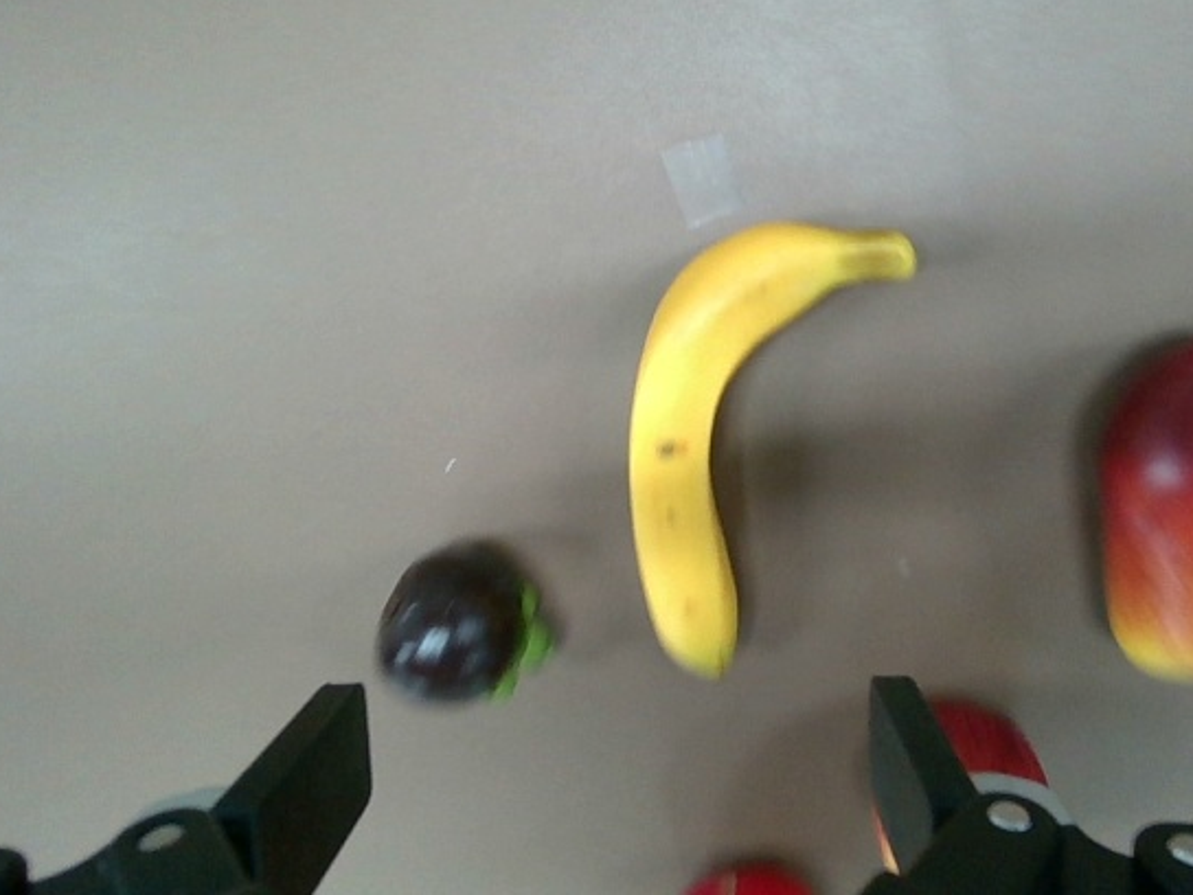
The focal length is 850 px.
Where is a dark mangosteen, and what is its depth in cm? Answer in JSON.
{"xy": [459, 621], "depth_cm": 33.2}
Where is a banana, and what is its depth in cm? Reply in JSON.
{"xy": [694, 437], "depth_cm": 30.8}
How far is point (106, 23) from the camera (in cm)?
34.3
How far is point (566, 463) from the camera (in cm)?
35.9
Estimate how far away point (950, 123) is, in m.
0.299
